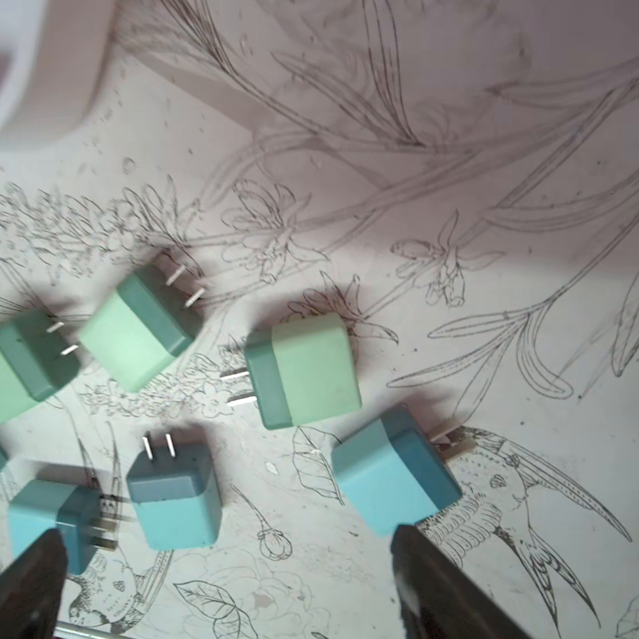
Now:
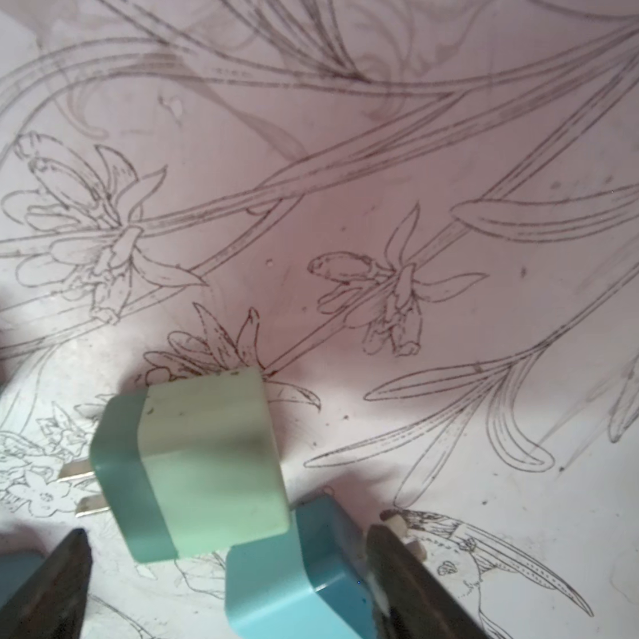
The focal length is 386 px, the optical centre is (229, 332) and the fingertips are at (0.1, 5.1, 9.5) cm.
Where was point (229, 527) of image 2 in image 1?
[323, 402]
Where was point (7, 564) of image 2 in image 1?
[185, 448]
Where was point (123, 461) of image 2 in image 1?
[264, 356]
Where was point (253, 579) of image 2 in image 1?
[353, 454]
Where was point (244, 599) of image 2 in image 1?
[348, 466]
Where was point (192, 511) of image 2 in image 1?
[302, 390]
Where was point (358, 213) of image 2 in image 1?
[420, 216]
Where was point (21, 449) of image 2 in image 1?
[205, 366]
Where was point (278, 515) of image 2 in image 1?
[354, 394]
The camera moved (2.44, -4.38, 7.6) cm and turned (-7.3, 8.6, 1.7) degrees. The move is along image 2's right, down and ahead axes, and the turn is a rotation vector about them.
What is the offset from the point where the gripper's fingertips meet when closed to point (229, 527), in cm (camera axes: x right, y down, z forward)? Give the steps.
In image 1: (323, 402)
Lens distortion: small
Corrected for the turn = (323, 402) rotated by (7.3, -8.6, -1.7) degrees = (264, 349)
Parallax in y = 349 - 527 = -178 px
Pixels from centre = 349 - 332 = 17 px
Depth = (focal length * move down - pixels from centre * move ahead) / parallax = (386 * (-4.38) - 17 * 7.6) / (-178) = (-1690.68 - 129.2) / (-178) = -1819.88 / (-178) = 10.2 cm
Right of the camera ~ 0.0 cm
Down from the camera ~ 4.8 cm
Offset = (right, down, depth) - fingertips = (0.0, 4.8, 10.2) - (0.1, 5.1, 9.5) = (-0.1, -0.3, 0.7) cm
Would the fingertips close on that exact spot? maybe
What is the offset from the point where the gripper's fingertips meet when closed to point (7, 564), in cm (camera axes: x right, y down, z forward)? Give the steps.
In image 1: (185, 448)
Lens distortion: small
Corrected for the turn = (185, 448) rotated by (7.3, -8.6, -1.7) degrees = (130, 401)
Parallax in y = 401 - 564 = -163 px
Pixels from centre = 401 - 332 = 69 px
Depth = (focal length * move down - pixels from centre * move ahead) / parallax = (386 * (-4.38) - 69 * 7.6) / (-163) = (-1690.68 - 524.4) / (-163) = -2215.08 / (-163) = 13.6 cm
Right of the camera ~ -7.8 cm
Down from the camera ~ 7.7 cm
Offset = (right, down, depth) - fingertips = (-7.8, 7.7, 13.6) - (0.1, 5.1, 9.5) = (-7.9, 2.6, 4.1) cm
Would the fingertips close on that exact spot? no
